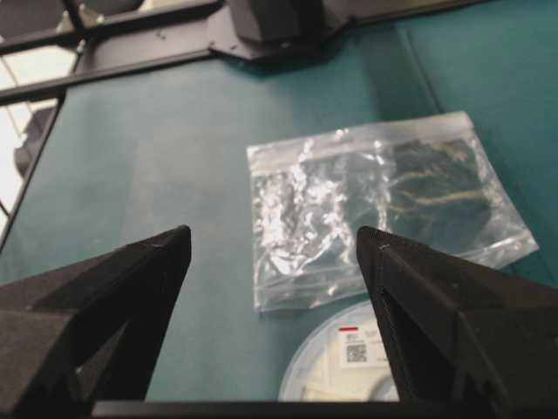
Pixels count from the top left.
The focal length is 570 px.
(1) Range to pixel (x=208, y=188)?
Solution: 568 mm
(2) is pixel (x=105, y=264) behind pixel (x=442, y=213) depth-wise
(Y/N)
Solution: N
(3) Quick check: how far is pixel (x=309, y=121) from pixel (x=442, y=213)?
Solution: 195 mm
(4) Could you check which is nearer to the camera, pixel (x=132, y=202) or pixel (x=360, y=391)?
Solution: pixel (x=360, y=391)
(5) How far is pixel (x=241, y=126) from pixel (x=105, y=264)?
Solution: 531 mm
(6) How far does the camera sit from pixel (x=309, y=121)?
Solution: 614 mm
